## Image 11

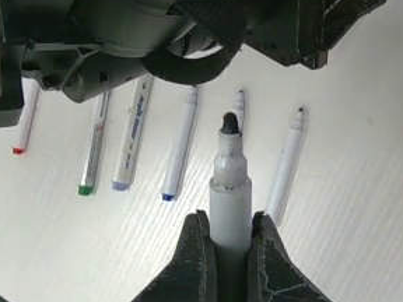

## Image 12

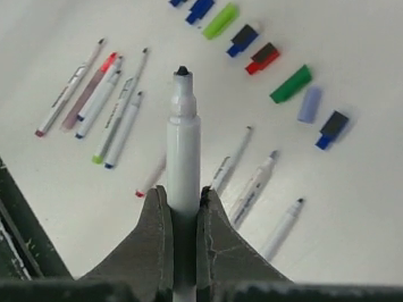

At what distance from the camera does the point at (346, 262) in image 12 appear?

I'd estimate 352 millimeters.

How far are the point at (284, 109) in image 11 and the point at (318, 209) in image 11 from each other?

Around 70 millimeters, point to point.

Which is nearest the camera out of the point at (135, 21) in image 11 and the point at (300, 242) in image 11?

Pretty sure it's the point at (135, 21) in image 11.

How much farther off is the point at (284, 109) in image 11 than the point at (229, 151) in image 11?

Roughly 260 millimeters.

